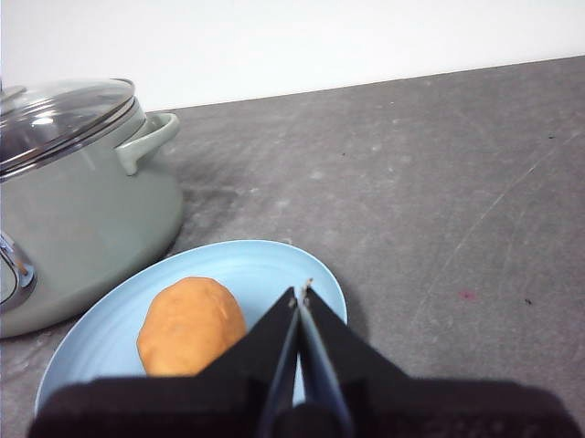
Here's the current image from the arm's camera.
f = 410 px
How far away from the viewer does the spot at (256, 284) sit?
Approx. 13.0 inches
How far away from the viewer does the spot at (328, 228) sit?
Approx. 15.1 inches
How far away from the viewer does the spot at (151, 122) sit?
Approx. 14.5 inches
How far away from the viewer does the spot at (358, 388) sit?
Approx. 2.5 inches
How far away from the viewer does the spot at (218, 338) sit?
Approx. 8.9 inches
